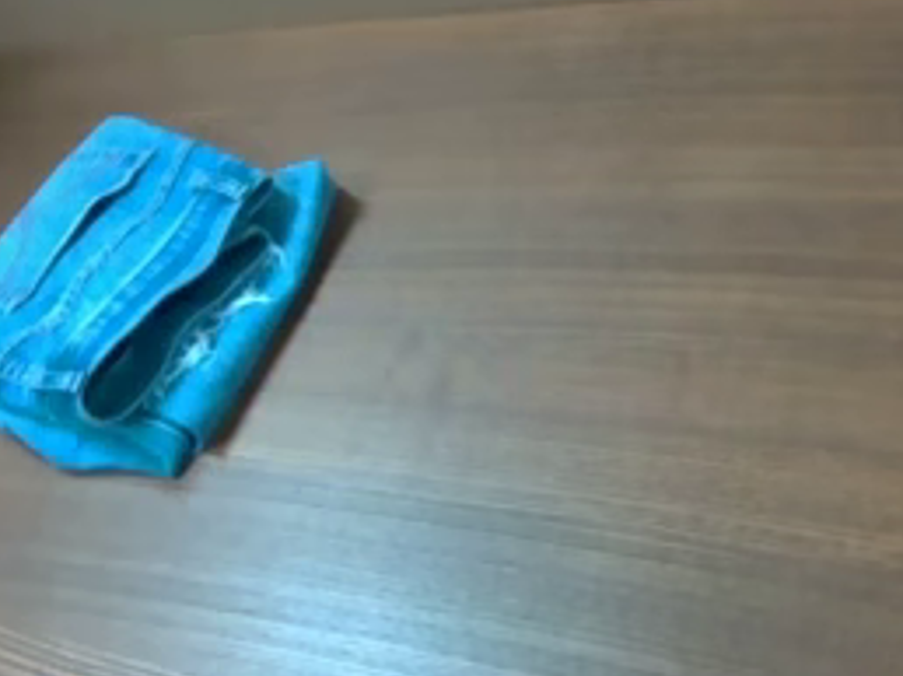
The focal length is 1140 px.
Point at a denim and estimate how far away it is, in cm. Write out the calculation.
Location: (106, 330)
Opposite edges: (34, 451), (206, 146)
Size in pixels = √((206 − 34)² + (451 − 146)²) = 350 px
Physical size ≈ 21.5 cm
Distance = focal length × physical size ÷ size in pixels = 1140 × 21.5 ÷ 350 = 70.0 cm
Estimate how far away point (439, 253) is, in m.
0.676
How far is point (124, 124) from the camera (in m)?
0.774
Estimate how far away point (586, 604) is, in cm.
51.3
